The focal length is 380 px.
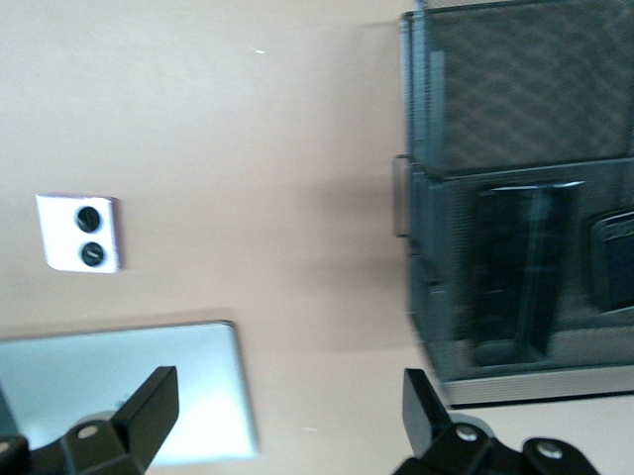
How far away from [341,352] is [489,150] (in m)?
0.29

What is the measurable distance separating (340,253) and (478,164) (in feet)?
0.59

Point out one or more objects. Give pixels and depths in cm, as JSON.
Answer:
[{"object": "long slim black phone", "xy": [515, 272], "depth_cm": 30.5}]

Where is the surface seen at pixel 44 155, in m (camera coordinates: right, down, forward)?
(-0.296, -0.090, 0.408)

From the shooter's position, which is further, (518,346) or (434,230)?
(518,346)

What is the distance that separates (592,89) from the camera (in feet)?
1.27

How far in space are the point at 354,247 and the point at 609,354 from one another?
26.7 cm

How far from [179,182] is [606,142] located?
0.46 m

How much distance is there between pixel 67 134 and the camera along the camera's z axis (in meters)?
0.40

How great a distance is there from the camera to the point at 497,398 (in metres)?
0.33

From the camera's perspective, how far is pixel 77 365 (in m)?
0.48

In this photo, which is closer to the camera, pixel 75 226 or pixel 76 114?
pixel 76 114

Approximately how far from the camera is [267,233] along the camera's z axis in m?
0.43

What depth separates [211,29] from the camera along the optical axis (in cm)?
37.2

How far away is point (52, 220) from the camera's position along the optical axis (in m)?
0.43

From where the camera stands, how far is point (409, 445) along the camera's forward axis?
1.731ft

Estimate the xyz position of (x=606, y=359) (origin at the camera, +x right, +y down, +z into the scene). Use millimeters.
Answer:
(265, 112, 350)

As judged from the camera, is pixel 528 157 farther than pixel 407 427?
Yes
